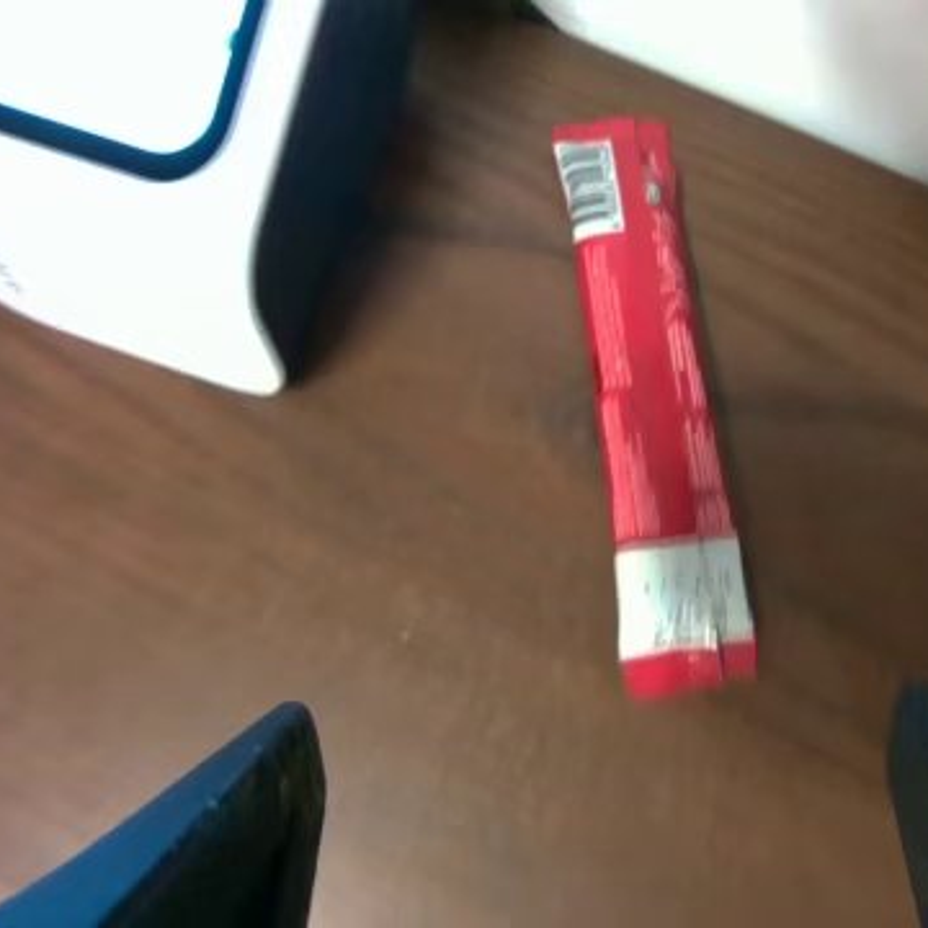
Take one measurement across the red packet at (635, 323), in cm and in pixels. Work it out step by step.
Physical size ≈ 15.6 cm
Endpoints: (604, 123), (693, 688)
Apparent size = √((693 − 604)² + (688 − 123)²) = 572 px
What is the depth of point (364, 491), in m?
0.215
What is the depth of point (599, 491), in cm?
21.7
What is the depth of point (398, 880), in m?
0.192
